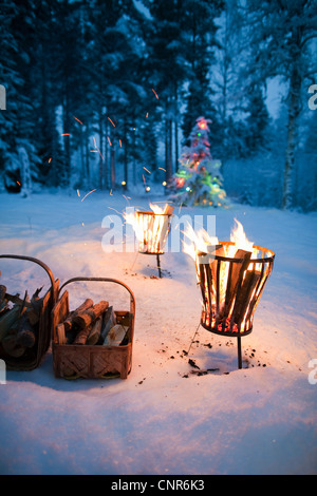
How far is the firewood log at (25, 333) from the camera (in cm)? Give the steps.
Opposite edges: (25, 314), (25, 348)
Actual span ≈ 27.2 cm
Apparent span = 348 − 314 = 34 px
Focal length ≈ 280 px
Distance from the camera = focal length × actual span ÷ apparent span = 280 × 27.2 ÷ 34 = 224.0 cm
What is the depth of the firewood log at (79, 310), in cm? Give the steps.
Opposite edges: (91, 299), (64, 329)
Actual span ≈ 35.0 cm
Apparent span = √((91 − 64)² + (329 − 299)²) = 40 px
Distance from the camera = focal length × actual span ÷ apparent span = 280 × 35.0 ÷ 40 = 245.0 cm
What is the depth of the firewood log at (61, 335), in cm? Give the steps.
Opposite edges: (59, 323), (63, 344)
Actual span ≈ 16.5 cm
Apparent span = √((63 − 59)² + (344 − 323)²) = 21 px
Distance from the camera = focal length × actual span ÷ apparent span = 280 × 16.5 ÷ 21 = 220.0 cm
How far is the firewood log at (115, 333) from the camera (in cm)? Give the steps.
Opposite edges: (120, 324), (109, 346)
Actual span ≈ 21.1 cm
Apparent span = √((120 − 109)² + (346 − 324)²) = 25 px
Distance from the camera = focal length × actual span ÷ apparent span = 280 × 21.1 ÷ 25 = 236.3 cm
